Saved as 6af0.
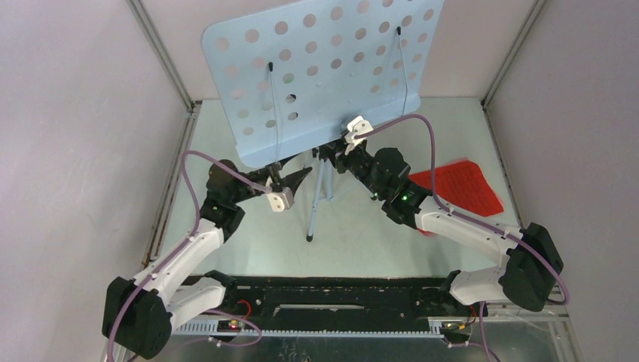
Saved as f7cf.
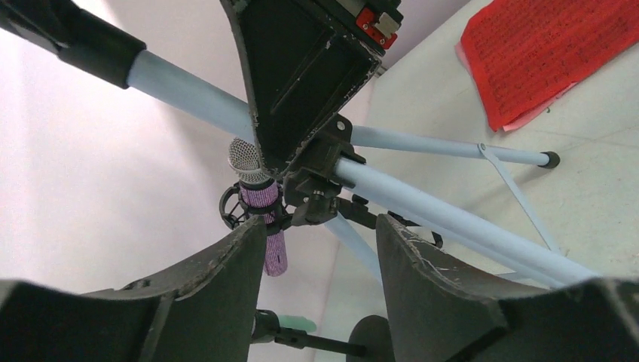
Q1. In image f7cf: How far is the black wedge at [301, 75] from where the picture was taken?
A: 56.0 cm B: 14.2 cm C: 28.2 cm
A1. B

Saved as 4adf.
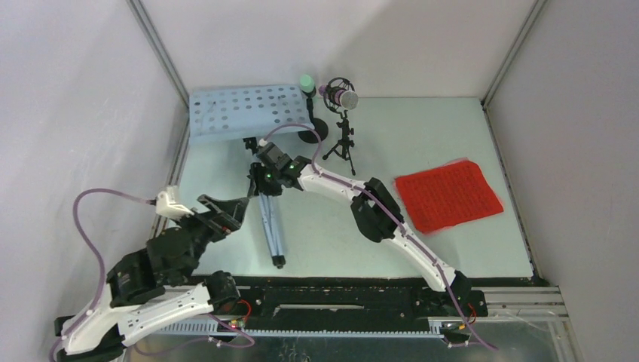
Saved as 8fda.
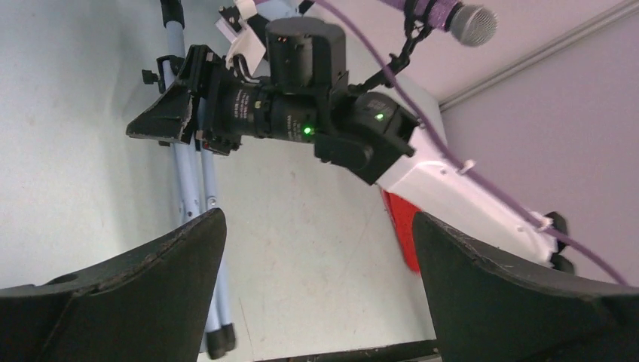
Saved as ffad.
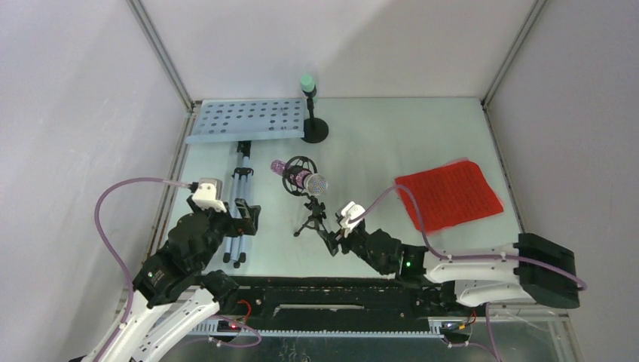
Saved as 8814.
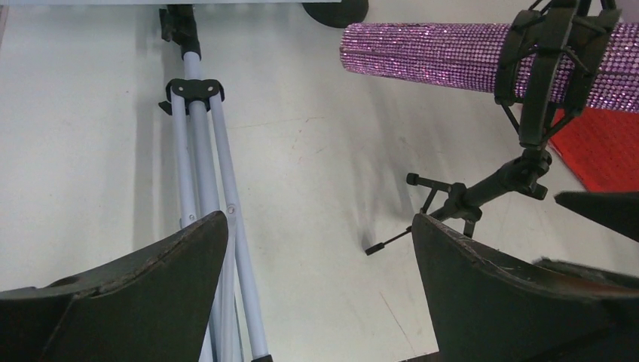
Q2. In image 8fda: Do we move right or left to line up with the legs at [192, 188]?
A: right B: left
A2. B

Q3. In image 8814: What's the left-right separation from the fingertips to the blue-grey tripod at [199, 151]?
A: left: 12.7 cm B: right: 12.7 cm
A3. A

